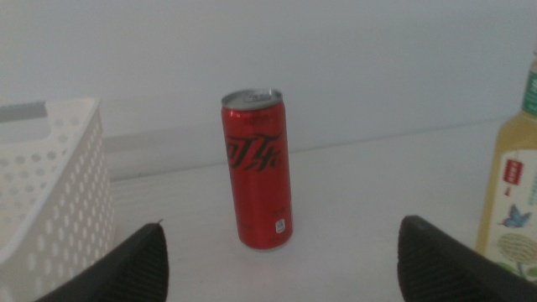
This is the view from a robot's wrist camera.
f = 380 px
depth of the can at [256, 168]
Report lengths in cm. Close to 31.5 cm.
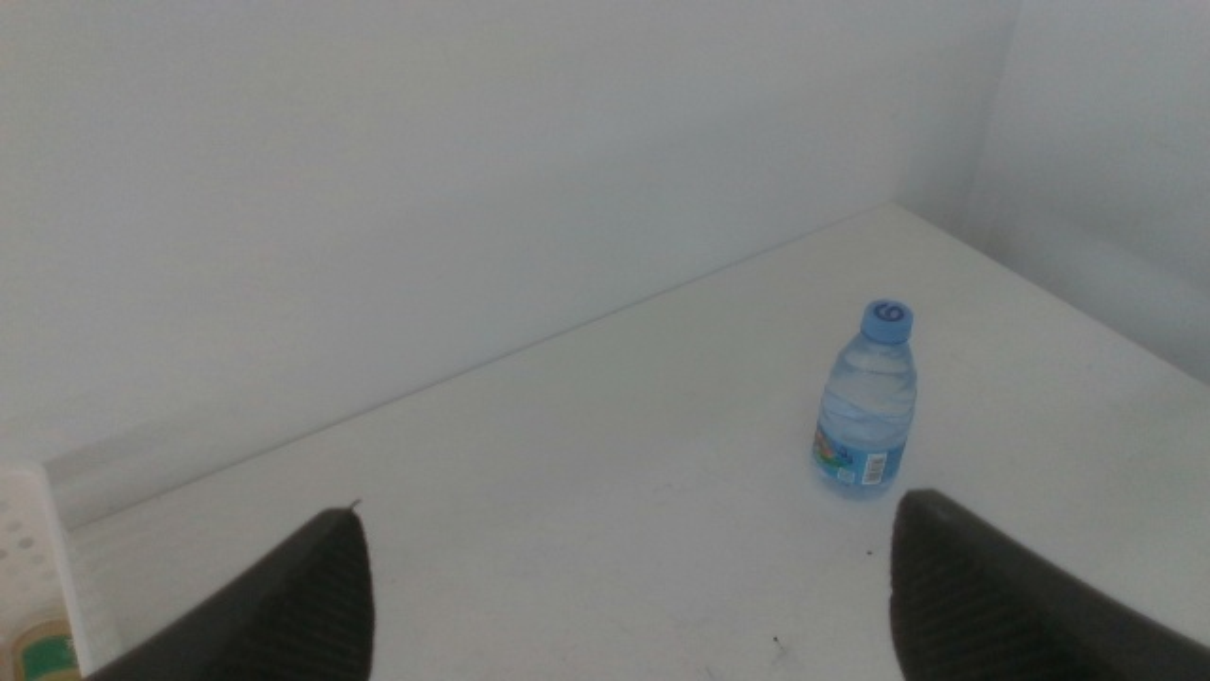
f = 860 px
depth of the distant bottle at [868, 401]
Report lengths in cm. Close to 57.4 cm.
